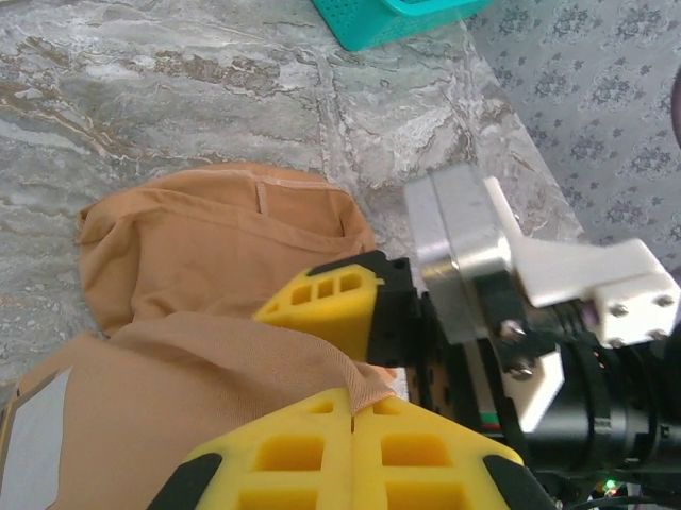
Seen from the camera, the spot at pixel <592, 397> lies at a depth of 14.7 centimeters.
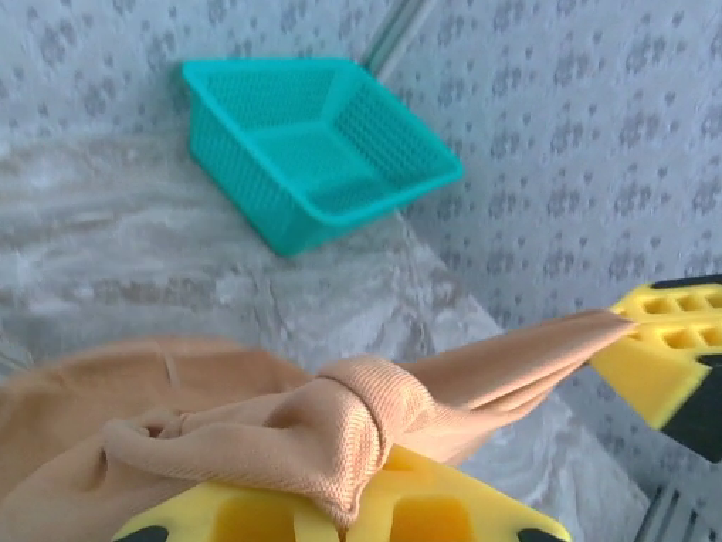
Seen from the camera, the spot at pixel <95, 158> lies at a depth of 58.7 centimeters.
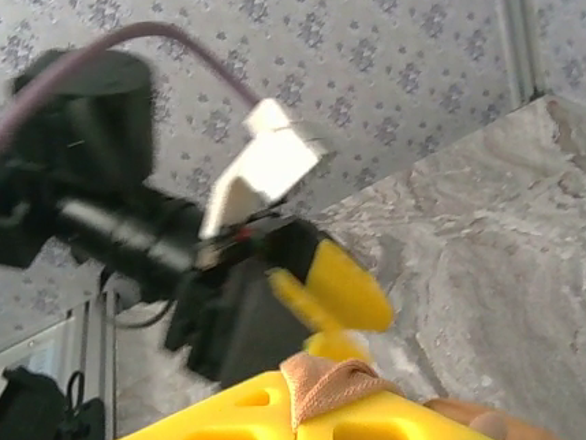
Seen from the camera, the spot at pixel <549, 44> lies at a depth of 76.2 centimeters.
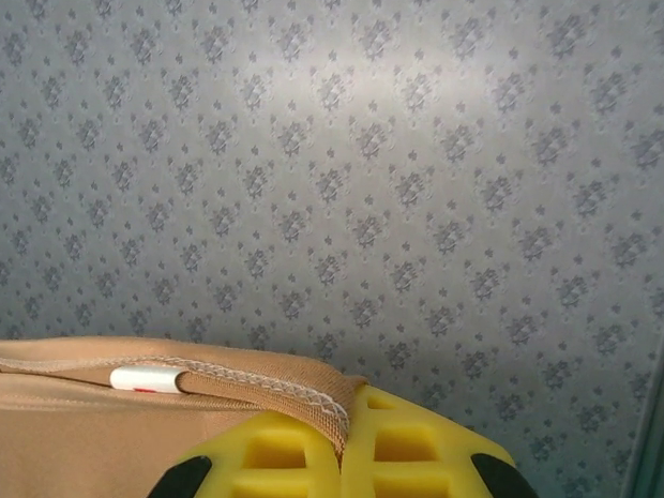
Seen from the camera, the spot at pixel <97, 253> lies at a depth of 73.0 centimeters.
